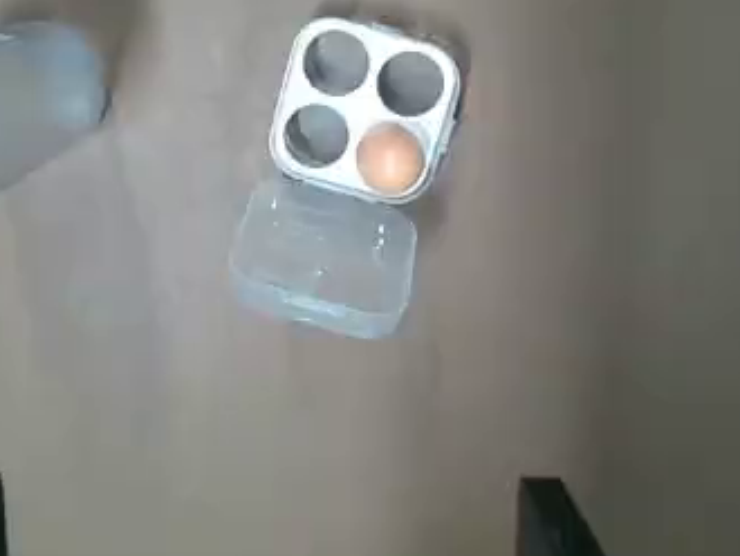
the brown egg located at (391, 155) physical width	42 mm.
